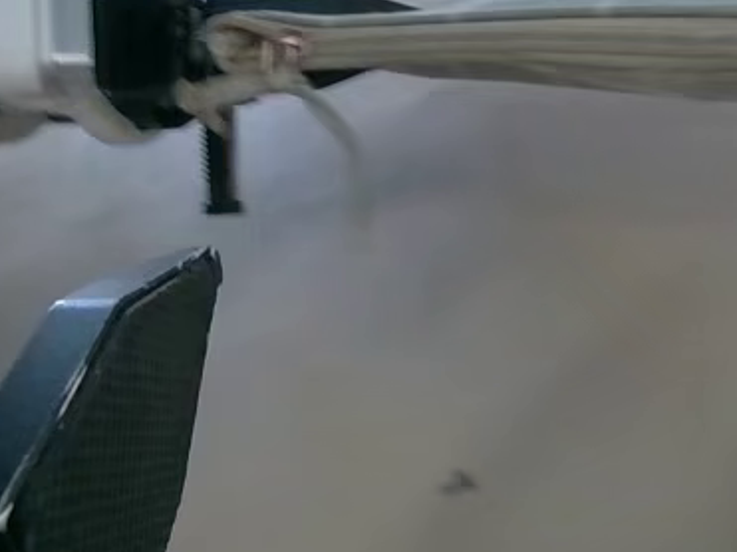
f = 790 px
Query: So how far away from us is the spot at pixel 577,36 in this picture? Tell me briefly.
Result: It's 185 mm away.
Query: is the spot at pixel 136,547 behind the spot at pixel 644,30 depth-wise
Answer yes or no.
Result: no
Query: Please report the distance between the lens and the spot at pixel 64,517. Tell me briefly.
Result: 65 mm, roughly.
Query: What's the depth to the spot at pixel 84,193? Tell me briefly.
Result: Close to 373 mm.
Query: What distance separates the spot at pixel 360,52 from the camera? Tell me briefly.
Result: 230 mm from the camera.
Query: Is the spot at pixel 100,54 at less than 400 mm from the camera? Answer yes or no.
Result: yes
